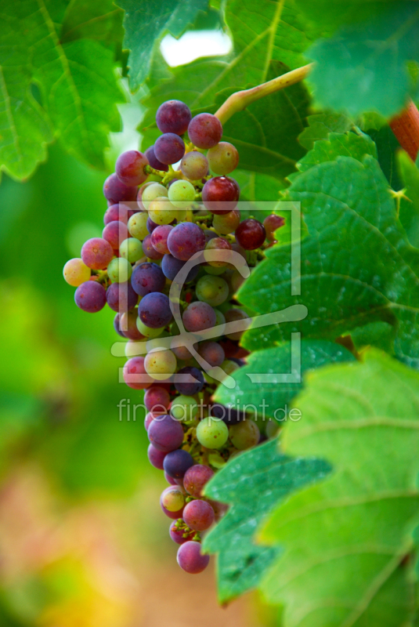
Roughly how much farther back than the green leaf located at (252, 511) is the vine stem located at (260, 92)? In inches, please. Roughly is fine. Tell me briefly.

Around 3 inches, I think.

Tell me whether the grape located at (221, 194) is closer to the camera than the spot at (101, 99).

yes

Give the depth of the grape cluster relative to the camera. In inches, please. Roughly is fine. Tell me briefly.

12 inches from the camera.

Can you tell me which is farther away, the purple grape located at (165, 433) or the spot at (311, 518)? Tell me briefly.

The purple grape located at (165, 433) is deeper.

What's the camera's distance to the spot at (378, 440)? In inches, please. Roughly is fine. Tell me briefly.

Close to 9 inches.

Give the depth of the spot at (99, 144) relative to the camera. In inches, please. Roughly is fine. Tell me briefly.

Roughly 16 inches from the viewpoint.

